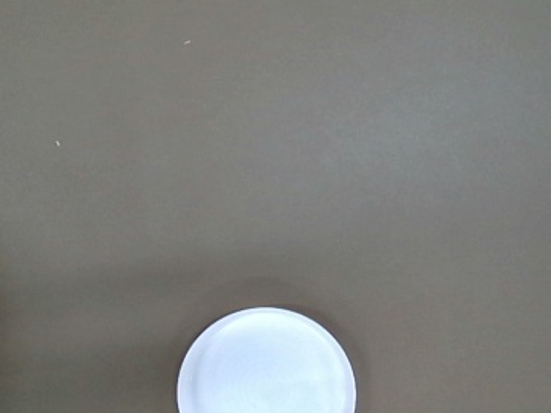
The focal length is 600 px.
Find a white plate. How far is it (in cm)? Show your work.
Position in the image: (264, 369)
Edges: (178, 393), (355, 393)
Size in the image = 355 - 178 = 177 px
Real size ≈ 18.4 cm
Depth = focal length · real size / size in the image = 600 · 18.4 / 177 = 62.4 cm
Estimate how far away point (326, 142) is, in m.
0.60
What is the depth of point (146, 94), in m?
0.60
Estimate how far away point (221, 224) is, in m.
0.61
